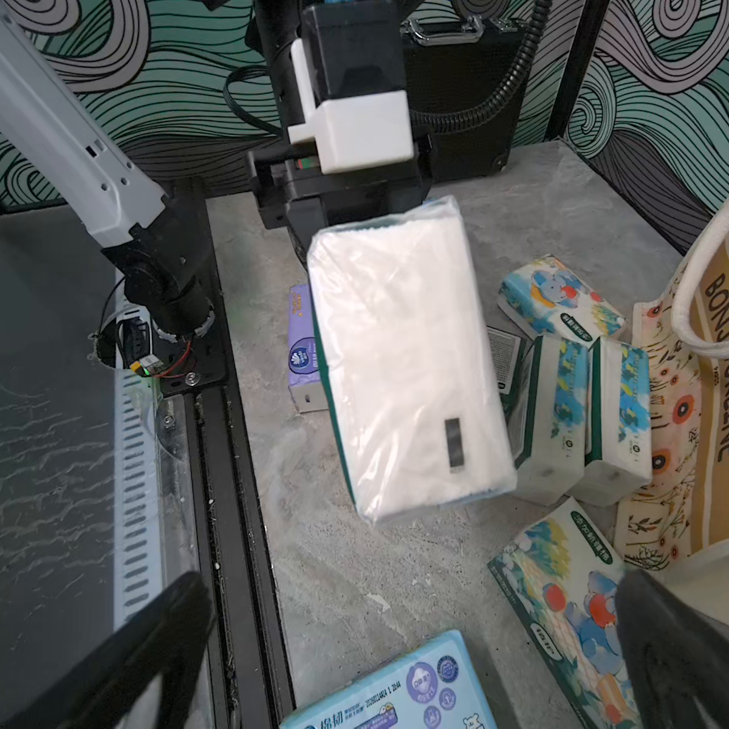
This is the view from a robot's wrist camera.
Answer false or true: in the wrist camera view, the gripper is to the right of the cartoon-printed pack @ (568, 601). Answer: false
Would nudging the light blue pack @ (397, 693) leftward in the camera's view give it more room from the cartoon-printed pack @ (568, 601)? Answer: yes
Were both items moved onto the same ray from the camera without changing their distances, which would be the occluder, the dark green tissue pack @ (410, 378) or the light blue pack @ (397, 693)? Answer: the dark green tissue pack
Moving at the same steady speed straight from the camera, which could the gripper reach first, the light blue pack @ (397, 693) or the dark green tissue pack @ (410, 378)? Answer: the dark green tissue pack
